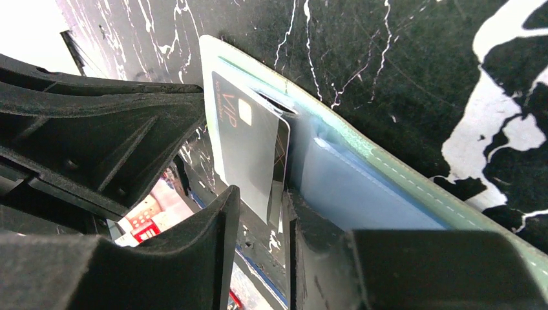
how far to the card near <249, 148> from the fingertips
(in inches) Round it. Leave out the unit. 1
